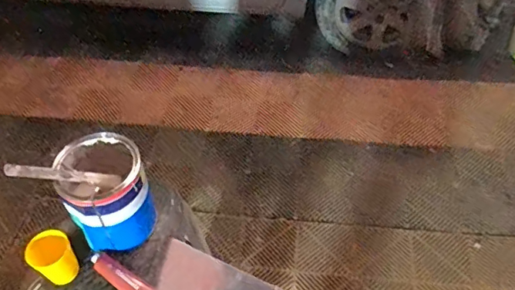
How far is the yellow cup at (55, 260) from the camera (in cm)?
95.9
